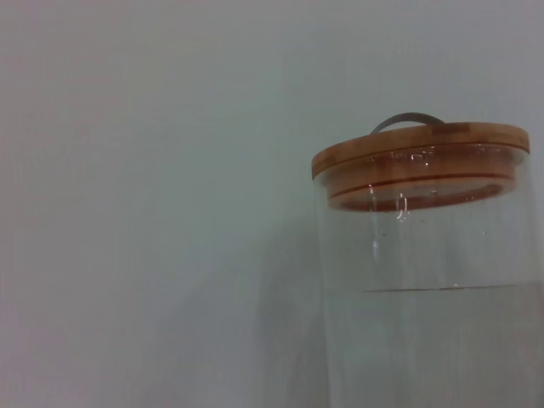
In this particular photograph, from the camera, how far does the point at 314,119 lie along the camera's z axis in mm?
493

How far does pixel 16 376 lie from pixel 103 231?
0.13 metres

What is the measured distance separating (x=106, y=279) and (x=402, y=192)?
25.4 centimetres

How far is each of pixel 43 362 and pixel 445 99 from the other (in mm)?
436

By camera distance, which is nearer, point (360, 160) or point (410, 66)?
point (360, 160)

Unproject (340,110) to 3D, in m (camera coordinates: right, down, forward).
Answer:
(0.071, -0.093, 0.500)

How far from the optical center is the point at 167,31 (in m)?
0.49

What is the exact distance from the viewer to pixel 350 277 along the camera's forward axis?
33.5 cm

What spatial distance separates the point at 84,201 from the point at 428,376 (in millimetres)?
304

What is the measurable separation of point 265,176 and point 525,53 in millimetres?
302

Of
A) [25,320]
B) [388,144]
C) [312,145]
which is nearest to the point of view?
[388,144]

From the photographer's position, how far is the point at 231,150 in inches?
18.70

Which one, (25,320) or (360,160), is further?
(25,320)

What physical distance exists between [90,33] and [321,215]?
0.29 metres

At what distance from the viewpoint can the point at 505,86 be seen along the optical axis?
53.3 centimetres

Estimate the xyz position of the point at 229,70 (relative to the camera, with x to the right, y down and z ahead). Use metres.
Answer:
(-0.035, -0.129, 0.492)

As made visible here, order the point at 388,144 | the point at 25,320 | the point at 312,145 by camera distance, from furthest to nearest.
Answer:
the point at 312,145 → the point at 25,320 → the point at 388,144

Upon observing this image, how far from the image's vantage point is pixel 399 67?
1.687 ft

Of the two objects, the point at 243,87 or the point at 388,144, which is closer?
the point at 388,144

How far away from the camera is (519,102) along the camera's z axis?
0.54 meters

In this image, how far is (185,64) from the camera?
489 millimetres

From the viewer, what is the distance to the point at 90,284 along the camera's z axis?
1.414 ft

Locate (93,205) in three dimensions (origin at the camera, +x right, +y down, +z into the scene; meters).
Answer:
(-0.147, -0.001, 0.444)
